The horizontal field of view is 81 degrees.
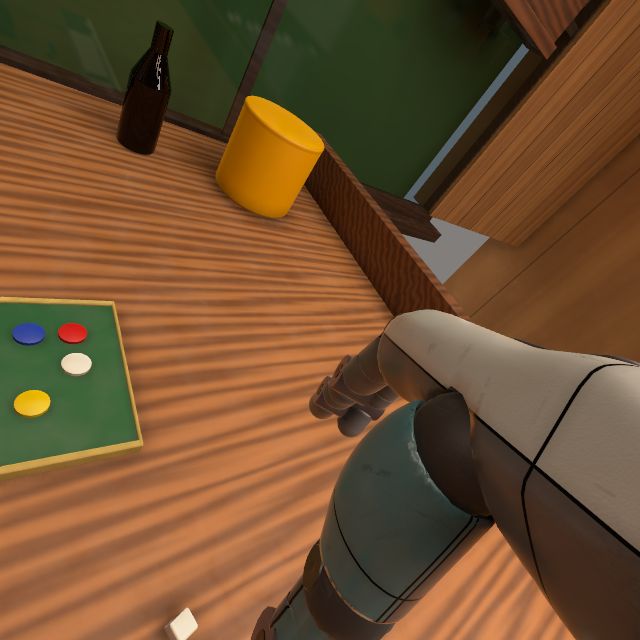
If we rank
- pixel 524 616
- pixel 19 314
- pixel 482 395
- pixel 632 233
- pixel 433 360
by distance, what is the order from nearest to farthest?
pixel 482 395, pixel 433 360, pixel 19 314, pixel 524 616, pixel 632 233

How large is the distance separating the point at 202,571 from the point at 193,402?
0.171 meters

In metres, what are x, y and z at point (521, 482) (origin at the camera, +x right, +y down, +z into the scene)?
(0.038, 0.030, 0.069)

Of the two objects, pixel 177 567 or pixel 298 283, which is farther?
pixel 298 283

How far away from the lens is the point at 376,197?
144.6 cm

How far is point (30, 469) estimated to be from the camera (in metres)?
0.304

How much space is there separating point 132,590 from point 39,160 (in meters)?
0.605

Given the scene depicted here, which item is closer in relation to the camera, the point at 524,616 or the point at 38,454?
the point at 38,454

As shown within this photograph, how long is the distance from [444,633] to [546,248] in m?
2.312

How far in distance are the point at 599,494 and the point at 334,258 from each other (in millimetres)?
835

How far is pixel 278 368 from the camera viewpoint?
54.4 cm

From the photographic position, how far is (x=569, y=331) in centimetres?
212.5

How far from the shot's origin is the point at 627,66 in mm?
1466

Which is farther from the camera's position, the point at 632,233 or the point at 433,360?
the point at 632,233

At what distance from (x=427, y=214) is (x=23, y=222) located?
4.992 ft

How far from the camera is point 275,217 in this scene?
2.729ft

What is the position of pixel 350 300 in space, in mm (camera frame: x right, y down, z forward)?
(65, -41, 785)

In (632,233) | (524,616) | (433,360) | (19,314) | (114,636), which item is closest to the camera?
(433,360)

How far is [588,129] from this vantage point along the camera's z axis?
5.527ft

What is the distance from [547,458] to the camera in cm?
6.8

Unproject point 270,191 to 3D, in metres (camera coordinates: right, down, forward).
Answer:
(-0.103, -0.267, 0.769)

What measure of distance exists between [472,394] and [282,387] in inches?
17.73

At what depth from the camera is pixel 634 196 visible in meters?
1.916
